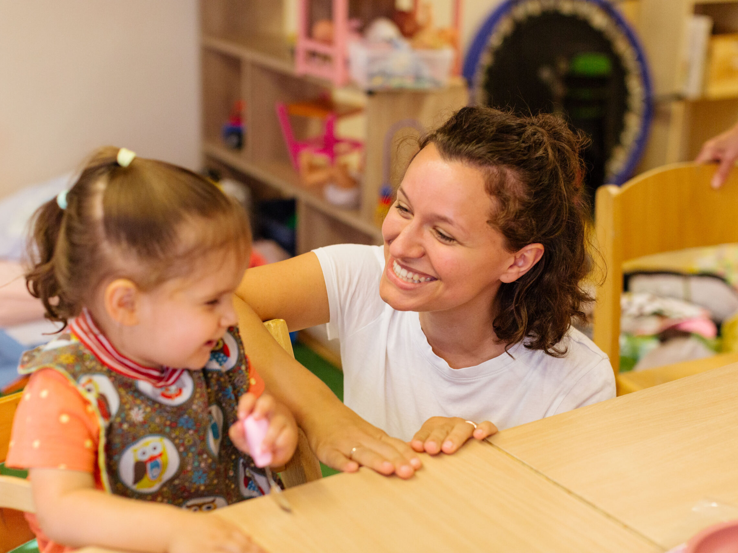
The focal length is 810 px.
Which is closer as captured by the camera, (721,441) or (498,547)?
(498,547)

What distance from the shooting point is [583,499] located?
79 cm

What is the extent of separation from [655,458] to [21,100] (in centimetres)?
271

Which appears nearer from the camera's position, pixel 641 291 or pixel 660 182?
pixel 660 182

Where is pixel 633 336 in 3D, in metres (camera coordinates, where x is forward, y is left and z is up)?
(2.50, -0.82, -0.19)

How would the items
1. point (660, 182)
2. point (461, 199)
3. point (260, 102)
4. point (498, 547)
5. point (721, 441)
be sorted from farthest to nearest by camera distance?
point (260, 102) > point (660, 182) > point (461, 199) > point (721, 441) > point (498, 547)

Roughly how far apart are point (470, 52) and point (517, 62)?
0.20m

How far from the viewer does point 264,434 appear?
2.42 ft

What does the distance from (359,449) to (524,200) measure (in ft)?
1.45

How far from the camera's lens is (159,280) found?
0.74m

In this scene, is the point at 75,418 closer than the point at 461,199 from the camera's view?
Yes

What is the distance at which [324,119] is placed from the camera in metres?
2.84

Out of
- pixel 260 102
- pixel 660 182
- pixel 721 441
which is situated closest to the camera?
pixel 721 441

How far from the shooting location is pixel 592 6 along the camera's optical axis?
340 centimetres

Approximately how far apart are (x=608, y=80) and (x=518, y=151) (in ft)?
8.50

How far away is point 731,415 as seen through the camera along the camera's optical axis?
96 cm

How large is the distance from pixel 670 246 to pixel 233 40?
208 cm

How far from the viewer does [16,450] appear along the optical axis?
0.72 m

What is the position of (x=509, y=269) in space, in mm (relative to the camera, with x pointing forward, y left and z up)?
(1168, -204, 10)

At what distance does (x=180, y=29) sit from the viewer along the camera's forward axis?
10.4 ft

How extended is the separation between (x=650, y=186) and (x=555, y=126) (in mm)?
428

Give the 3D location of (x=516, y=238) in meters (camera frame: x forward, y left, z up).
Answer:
(1.11, -0.20, 0.05)

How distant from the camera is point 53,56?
2928 millimetres
